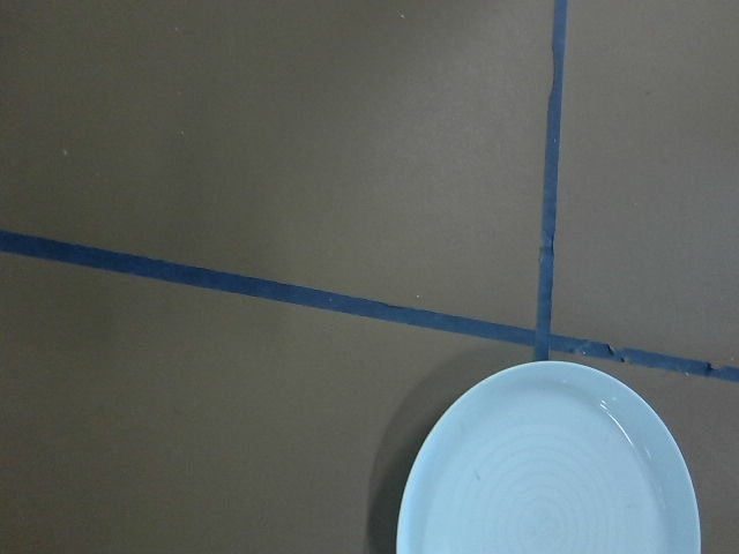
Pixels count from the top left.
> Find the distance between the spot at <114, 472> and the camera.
25.3 cm
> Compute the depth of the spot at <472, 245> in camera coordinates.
32.0 cm
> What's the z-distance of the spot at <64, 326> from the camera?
25.6 cm
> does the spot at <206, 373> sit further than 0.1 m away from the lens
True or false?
True
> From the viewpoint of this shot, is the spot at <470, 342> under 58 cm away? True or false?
True
